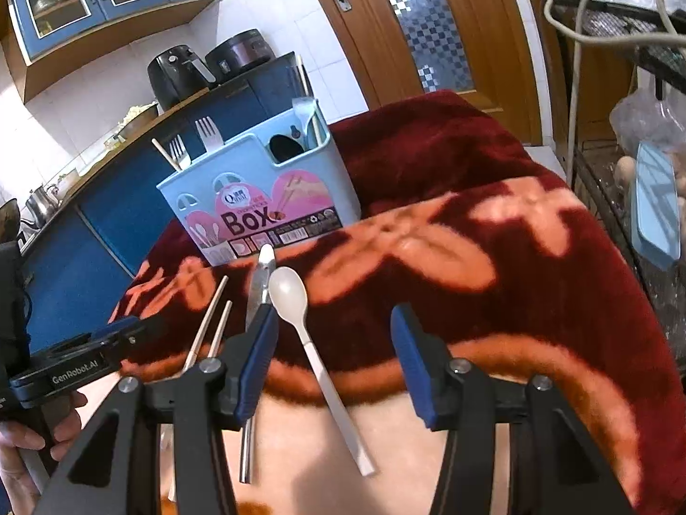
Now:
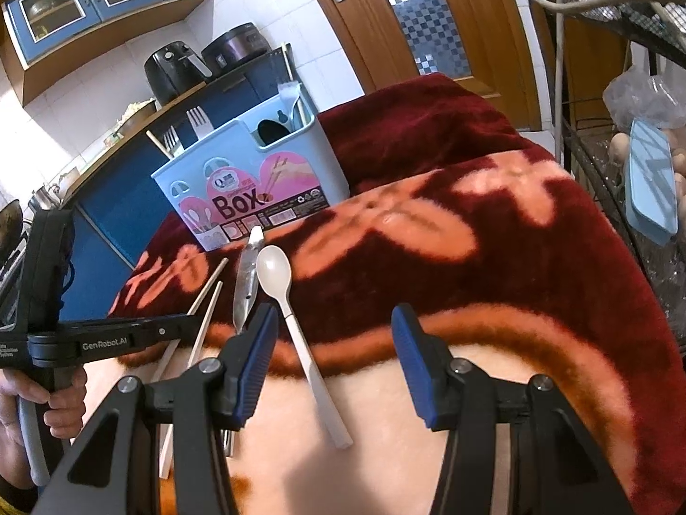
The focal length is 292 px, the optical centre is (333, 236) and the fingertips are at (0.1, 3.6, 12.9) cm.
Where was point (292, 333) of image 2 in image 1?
[311, 360]
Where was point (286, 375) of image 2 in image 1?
[306, 403]
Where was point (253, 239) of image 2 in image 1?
[264, 259]
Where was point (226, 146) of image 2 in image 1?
[238, 161]
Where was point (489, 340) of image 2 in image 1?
[509, 370]
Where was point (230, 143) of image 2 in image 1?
[242, 158]
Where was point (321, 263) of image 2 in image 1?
[338, 287]
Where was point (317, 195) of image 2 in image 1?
[330, 215]
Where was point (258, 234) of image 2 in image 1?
[269, 253]
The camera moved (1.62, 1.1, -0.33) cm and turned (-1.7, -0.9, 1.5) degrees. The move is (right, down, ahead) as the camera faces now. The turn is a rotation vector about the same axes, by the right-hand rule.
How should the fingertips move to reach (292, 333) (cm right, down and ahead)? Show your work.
Match in image 1: (311, 360)
Lens distortion: small
Corrected for the turn = (311, 360) rotated by (1.7, 0.9, -1.5) degrees = (319, 350)
Shift in x = 319 - 292 = 27 px
Pixels from centre = 319 - 333 = -14 px
Depth = (focal length · move right - pixels from centre · move ahead) / shift = (292 · 1.62 - (-14) · (-0.33)) / 27 = (473.04 - 4.62) / 27 = 468.42 / 27 = 17.3 cm
Right of the camera ≈ -2.5 cm
Down from the camera ≈ 6.0 cm
Offset = (right, down, depth) - fingertips = (-2.5, 6.0, 17.3) - (0.1, 3.6, 12.9) = (-2.6, 2.4, 4.4) cm
Between the fingers? no
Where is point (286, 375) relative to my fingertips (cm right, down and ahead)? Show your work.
Match in image 1: (306, 403)
Lens distortion: large, but it mostly cancels out here
Corrected for the turn = (306, 403) rotated by (1.7, 0.9, -1.5) degrees = (315, 392)
Shift in x = 315 - 286 = 29 px
Pixels from centre = 315 - 333 = -18 px
Depth = (focal length · move right - pixels from centre · move ahead) / shift = (292 · 1.62 - (-18) · (-0.33)) / 29 = (473.04 - 5.94) / 29 = 467.1 / 29 = 16.1 cm
Right of the camera ≈ -2.8 cm
Down from the camera ≈ 8.4 cm
Offset = (right, down, depth) - fingertips = (-2.8, 8.4, 16.1) - (0.1, 3.6, 12.9) = (-2.9, 4.8, 3.2) cm
Between the fingers? no
